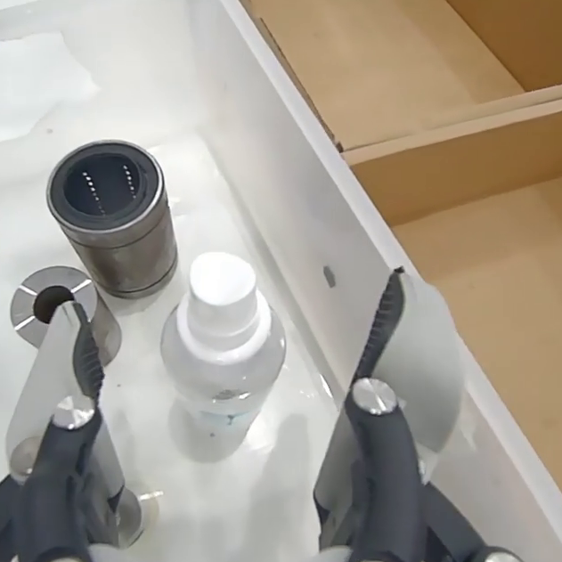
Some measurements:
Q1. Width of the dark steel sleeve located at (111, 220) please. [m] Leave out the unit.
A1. 0.047

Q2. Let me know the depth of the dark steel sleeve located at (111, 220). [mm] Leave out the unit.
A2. 178

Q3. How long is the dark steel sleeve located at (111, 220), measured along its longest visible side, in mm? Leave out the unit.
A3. 78

